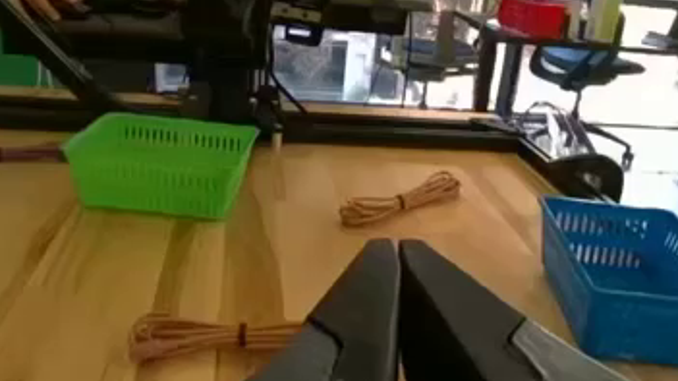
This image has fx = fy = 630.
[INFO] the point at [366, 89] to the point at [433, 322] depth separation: 3.2 m.
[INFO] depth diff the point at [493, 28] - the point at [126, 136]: 1.8 m.
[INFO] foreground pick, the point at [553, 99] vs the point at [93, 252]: The point at [93, 252].
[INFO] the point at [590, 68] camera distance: 3.0 m.
